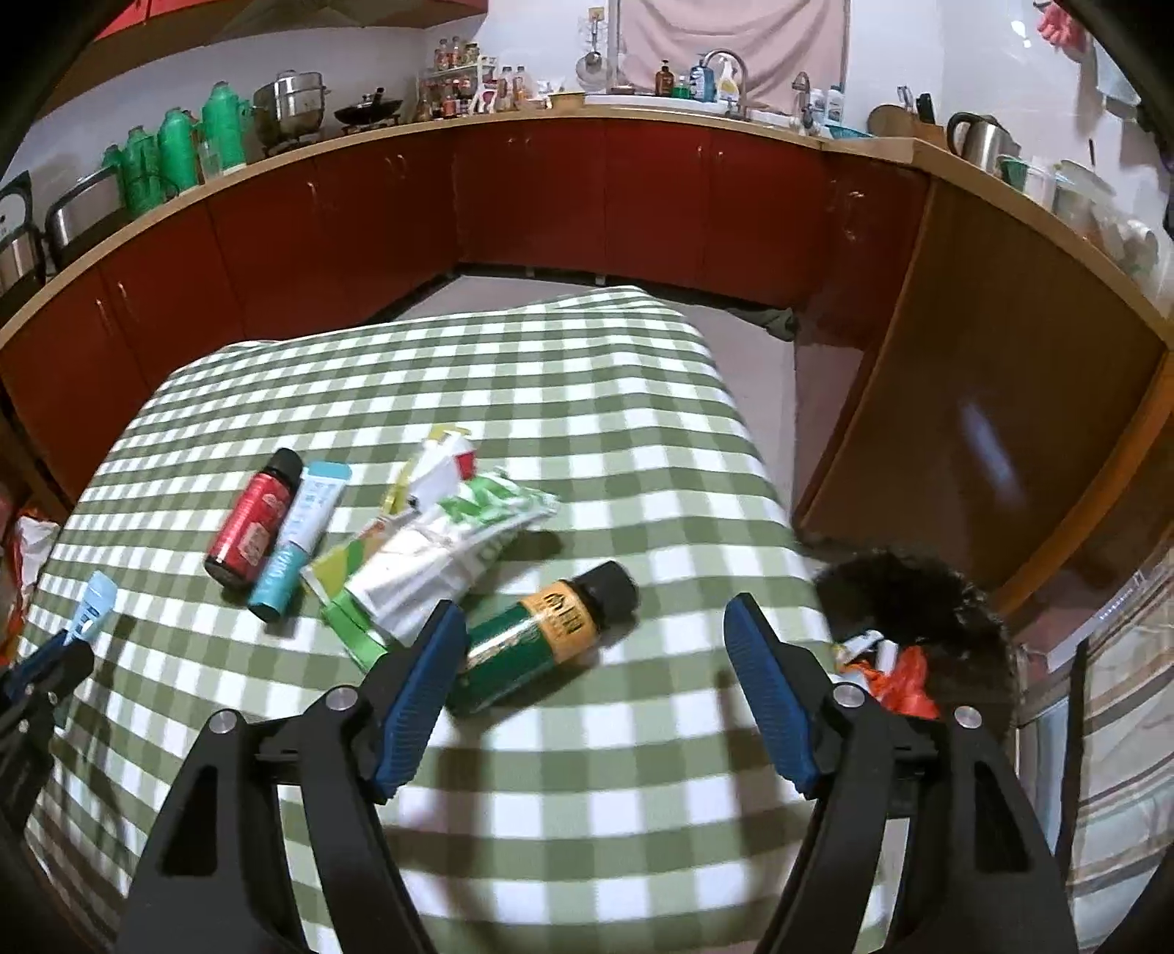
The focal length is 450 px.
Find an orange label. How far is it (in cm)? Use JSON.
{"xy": [564, 621], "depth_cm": 12.9}
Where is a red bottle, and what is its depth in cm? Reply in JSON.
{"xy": [238, 551], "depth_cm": 13.9}
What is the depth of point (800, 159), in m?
1.086
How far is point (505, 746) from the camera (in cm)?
11.9
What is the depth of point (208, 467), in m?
0.199
